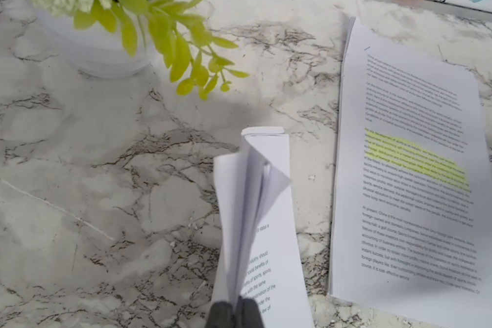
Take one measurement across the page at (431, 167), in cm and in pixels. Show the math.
Real size ≈ 30.0 cm
Endpoints: (422, 320), (438, 61)
Size in pixels = sqrt((438 - 422)^2 + (320 - 61)^2) = 259 px
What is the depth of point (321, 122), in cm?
34.8
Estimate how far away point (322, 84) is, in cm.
36.7
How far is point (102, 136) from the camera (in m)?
0.27
